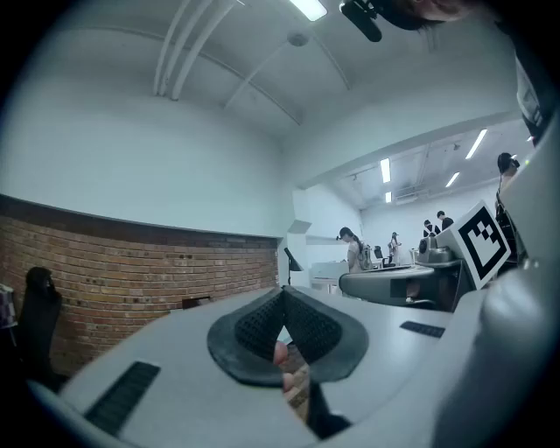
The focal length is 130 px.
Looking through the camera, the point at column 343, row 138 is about 52.4 inches away.
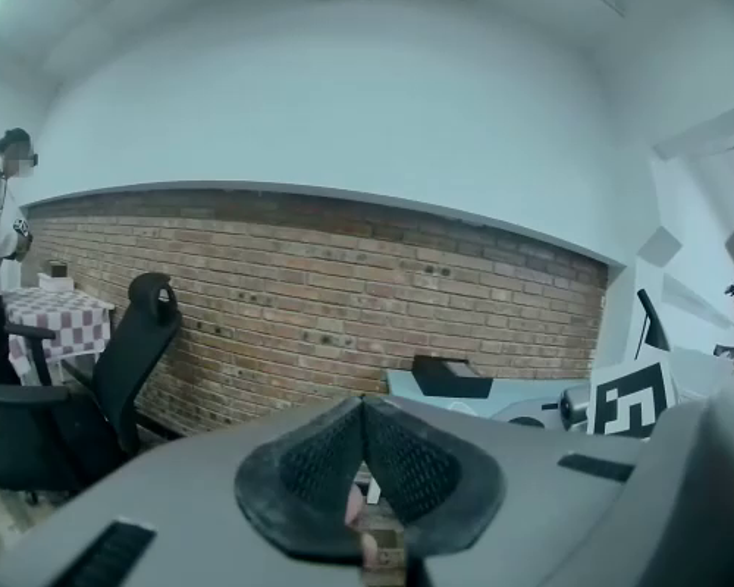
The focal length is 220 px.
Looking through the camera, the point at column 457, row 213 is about 30.8 inches away.
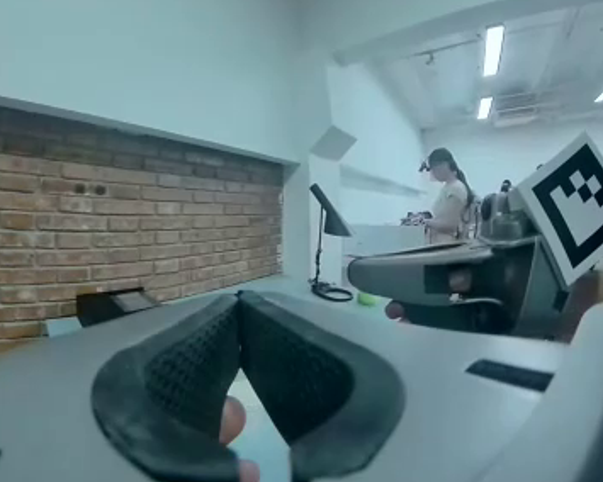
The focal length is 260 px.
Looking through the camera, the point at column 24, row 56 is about 11.9 inches away.
